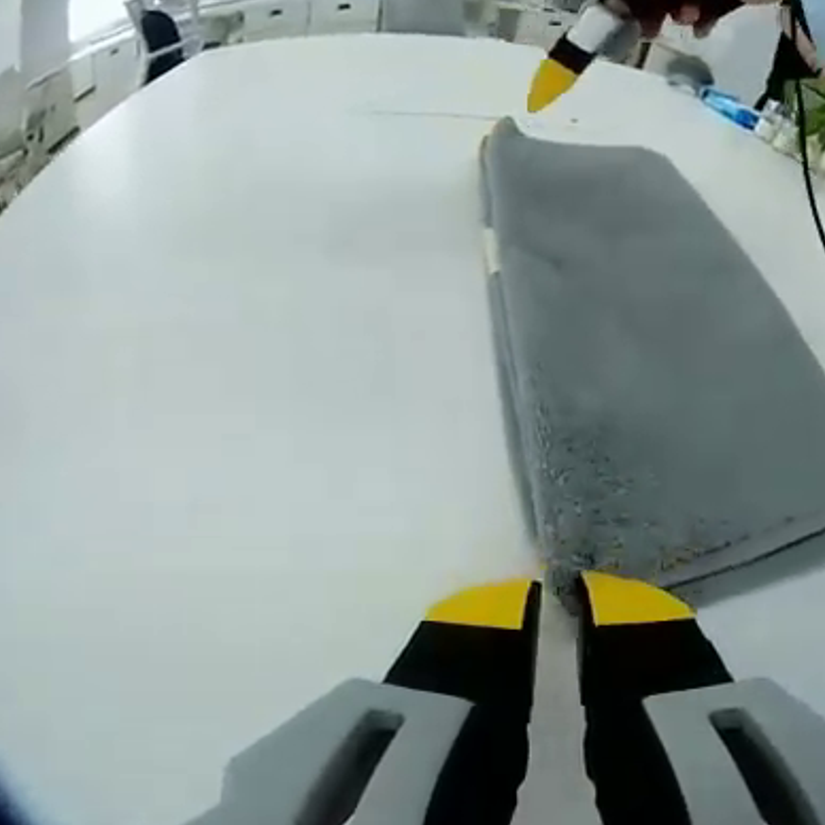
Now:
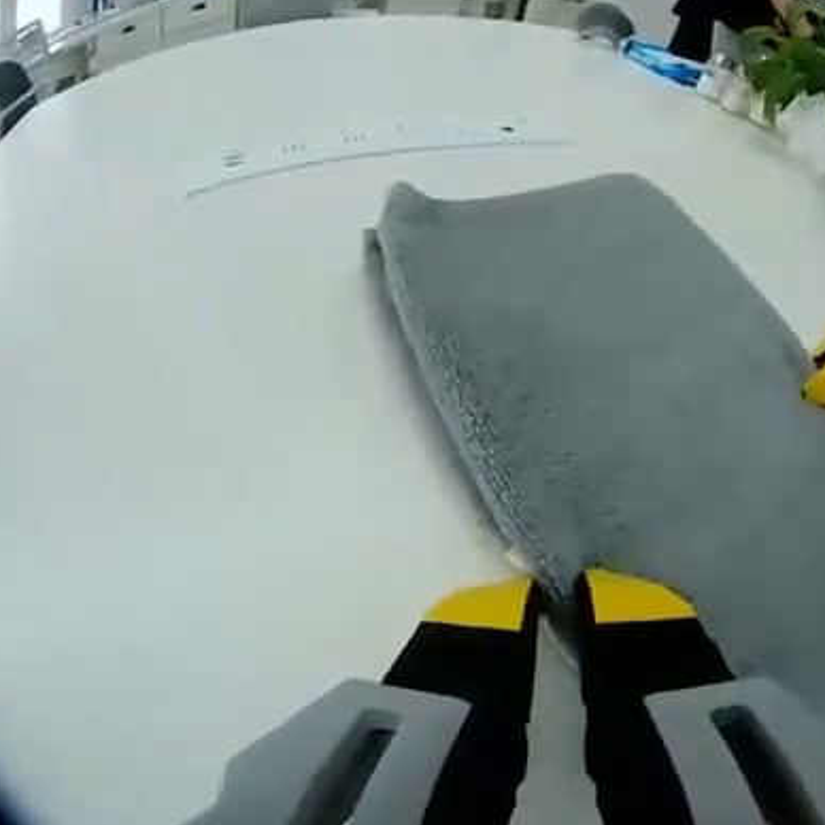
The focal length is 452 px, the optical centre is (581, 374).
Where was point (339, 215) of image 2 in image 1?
[464, 135]
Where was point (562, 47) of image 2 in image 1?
[648, 86]
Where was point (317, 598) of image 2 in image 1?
[406, 236]
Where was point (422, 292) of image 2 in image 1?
[501, 154]
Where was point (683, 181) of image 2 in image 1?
[699, 170]
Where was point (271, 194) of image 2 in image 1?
[424, 120]
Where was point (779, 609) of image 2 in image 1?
[649, 303]
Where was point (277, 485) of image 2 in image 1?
[405, 204]
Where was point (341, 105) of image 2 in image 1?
[472, 90]
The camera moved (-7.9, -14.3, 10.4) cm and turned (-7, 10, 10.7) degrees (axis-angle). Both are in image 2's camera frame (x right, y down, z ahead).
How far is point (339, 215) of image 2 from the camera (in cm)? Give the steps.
Match in image 1: (464, 135)
Lens distortion: too large to triangulate
Estimated depth ≈ 19.4 cm
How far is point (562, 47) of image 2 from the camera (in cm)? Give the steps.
Match in image 1: (648, 86)
Lens distortion: too large to triangulate
Estimated depth ≈ 59.0 cm
